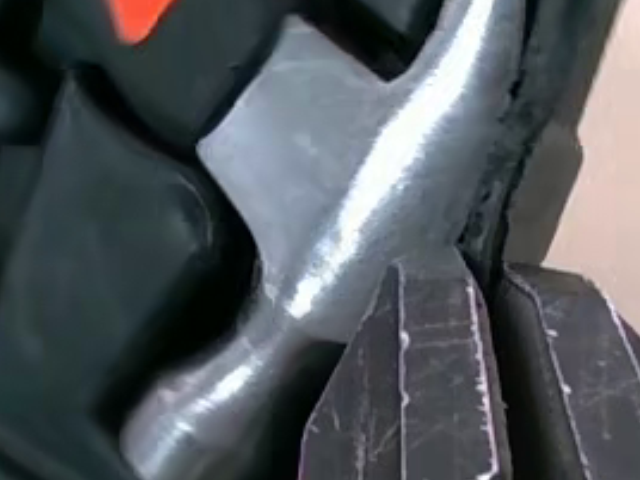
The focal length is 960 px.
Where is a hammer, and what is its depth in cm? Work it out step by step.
Location: (347, 170)
Endpoints: (263, 67), (474, 198)
Size in pixels = √((474 - 263)² + (198 - 67)²) = 248 px
Physical size ≈ 2.4 cm
Depth = focal length × physical size / size in pixels = 960 × 2.4 / 248 = 9.3 cm
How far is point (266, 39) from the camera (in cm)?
9.0
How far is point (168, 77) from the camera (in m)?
0.092
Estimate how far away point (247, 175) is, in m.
0.091
